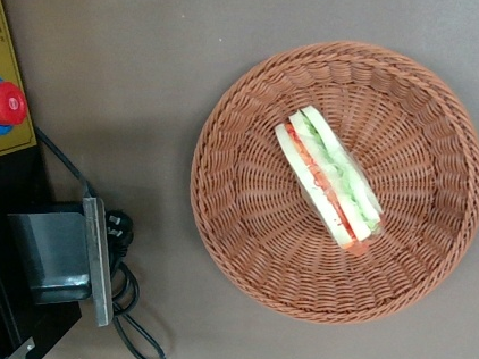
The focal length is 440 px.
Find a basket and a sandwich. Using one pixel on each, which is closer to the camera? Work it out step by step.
Basket: at (428, 181), depth: about 47.0 cm
Sandwich: at (330, 176), depth: about 39.3 cm
Depths: 39.3 < 47.0
Answer: sandwich
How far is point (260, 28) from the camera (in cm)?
44.2
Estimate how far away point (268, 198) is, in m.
0.49
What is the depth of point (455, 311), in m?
0.54
